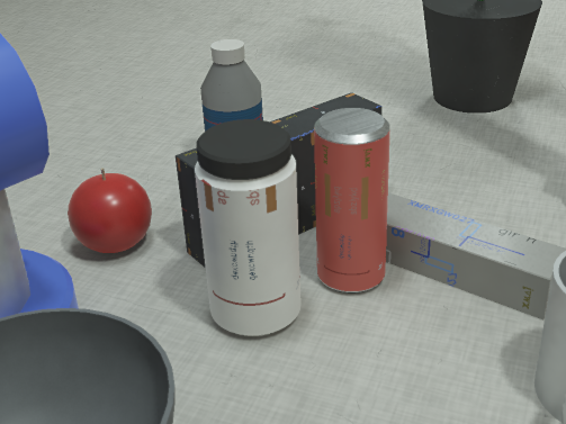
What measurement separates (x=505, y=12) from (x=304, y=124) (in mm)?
295

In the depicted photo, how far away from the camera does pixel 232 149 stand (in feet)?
1.62

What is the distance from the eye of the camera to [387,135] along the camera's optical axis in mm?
538

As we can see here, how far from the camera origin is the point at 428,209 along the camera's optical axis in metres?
0.63

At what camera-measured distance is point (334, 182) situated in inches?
21.48

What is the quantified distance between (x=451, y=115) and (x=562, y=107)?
123 mm

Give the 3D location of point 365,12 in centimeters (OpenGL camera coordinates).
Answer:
(12.4, 30.1, -117.8)

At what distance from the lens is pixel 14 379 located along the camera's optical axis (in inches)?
19.15

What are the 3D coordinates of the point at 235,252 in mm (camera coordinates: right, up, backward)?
(-31, -27, -515)

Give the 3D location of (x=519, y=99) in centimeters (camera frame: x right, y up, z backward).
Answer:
(26.8, 12.8, -88.7)

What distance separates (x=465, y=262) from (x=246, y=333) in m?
0.17

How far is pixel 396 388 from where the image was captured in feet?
1.68

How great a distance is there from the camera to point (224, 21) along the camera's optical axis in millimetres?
1170

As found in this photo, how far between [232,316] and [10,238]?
0.16 meters

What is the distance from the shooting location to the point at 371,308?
1.905 feet

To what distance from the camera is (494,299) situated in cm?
58.0
